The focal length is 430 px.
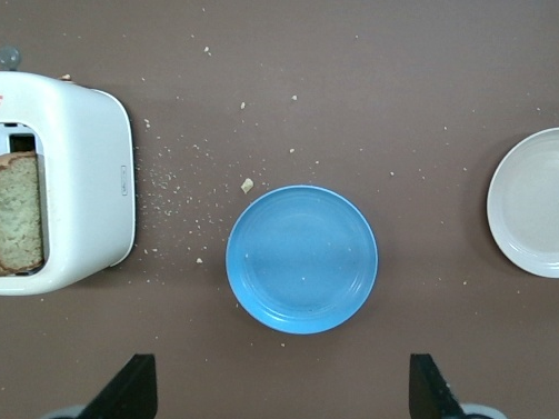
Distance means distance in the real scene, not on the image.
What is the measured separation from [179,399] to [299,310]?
215 mm

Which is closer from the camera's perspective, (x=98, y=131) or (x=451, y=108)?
(x=98, y=131)

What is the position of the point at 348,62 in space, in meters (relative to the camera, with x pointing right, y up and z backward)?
(0.091, 0.193, -0.556)

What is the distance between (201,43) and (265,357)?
43.3 centimetres

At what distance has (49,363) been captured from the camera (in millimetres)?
630

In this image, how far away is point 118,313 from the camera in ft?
2.017

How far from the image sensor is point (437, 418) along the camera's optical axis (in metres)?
0.112

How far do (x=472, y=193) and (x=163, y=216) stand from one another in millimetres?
418

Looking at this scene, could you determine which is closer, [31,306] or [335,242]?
[335,242]

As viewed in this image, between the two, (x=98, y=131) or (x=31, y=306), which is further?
(x=31, y=306)

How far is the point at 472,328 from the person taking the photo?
58.0 centimetres

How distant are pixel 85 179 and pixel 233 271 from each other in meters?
0.216

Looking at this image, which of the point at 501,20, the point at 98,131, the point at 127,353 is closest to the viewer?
the point at 98,131

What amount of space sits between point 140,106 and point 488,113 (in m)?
0.462

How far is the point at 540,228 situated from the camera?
54.1 cm

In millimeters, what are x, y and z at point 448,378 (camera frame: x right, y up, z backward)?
(237, -237, -590)

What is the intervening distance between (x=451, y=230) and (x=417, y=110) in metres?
0.168

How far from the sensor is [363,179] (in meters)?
0.571

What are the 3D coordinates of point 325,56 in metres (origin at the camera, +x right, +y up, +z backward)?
(0.060, 0.201, -0.557)

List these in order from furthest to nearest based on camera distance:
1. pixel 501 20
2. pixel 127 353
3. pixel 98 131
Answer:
pixel 127 353, pixel 501 20, pixel 98 131

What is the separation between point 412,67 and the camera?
1.806 feet

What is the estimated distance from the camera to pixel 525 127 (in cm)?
54.7

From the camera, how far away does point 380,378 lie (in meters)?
0.598
